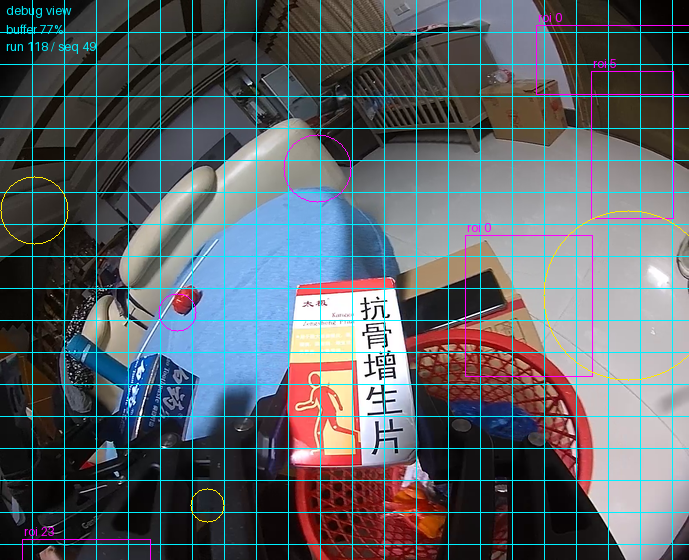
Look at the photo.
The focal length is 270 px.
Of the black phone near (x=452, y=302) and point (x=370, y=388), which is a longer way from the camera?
the black phone near (x=452, y=302)
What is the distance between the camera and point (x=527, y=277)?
76.4 cm
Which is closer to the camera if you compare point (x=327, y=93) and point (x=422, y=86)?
point (x=422, y=86)
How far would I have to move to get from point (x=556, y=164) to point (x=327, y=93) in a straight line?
325.4 cm
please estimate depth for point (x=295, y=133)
73.9 cm
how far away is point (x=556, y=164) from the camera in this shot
94.9 cm
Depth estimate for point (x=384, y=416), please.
8.4 cm
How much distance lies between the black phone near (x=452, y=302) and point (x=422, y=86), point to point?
171.9 cm
